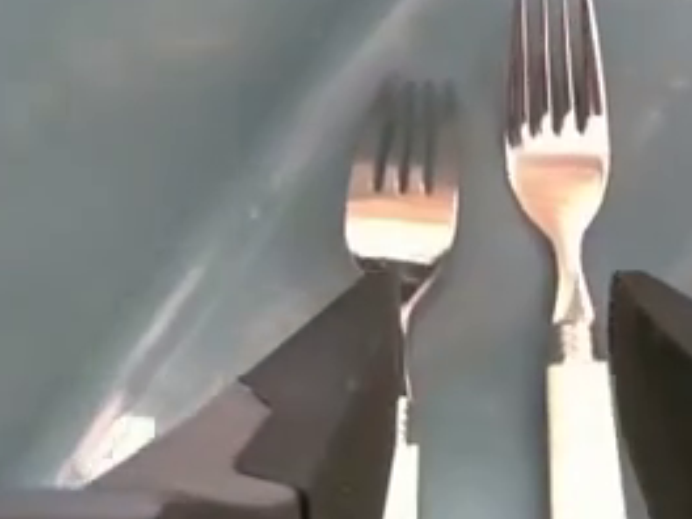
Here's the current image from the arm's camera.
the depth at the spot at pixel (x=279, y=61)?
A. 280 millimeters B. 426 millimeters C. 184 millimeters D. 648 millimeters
C
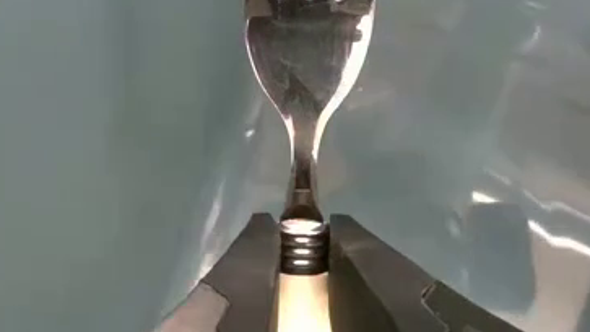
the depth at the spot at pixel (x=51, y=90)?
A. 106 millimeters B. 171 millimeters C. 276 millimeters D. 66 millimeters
A
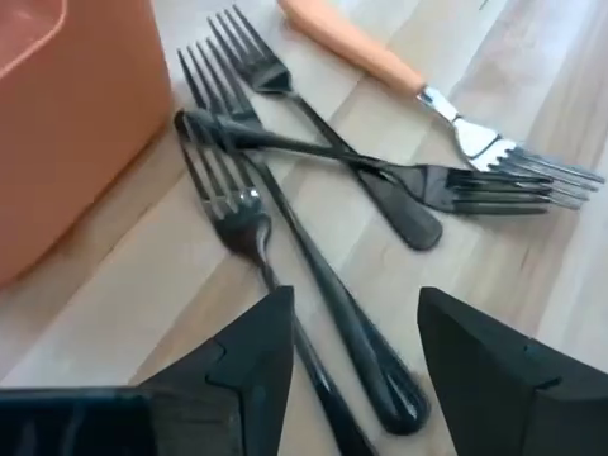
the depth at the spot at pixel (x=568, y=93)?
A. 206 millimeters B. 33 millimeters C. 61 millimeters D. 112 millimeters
A
